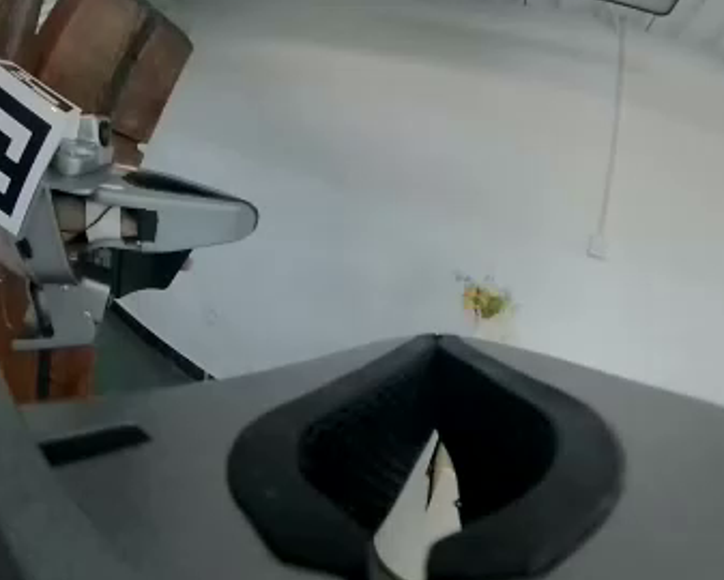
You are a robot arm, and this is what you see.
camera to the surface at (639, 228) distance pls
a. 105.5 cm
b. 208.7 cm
a. 105.5 cm
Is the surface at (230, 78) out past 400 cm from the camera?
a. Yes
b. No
b. No
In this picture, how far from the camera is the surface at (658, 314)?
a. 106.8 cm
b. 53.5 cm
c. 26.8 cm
a. 106.8 cm
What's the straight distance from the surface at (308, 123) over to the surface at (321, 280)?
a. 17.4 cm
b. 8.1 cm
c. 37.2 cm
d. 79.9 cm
d. 79.9 cm
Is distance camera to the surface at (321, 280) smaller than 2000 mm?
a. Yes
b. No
a. Yes
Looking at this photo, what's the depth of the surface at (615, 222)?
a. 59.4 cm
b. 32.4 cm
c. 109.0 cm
c. 109.0 cm
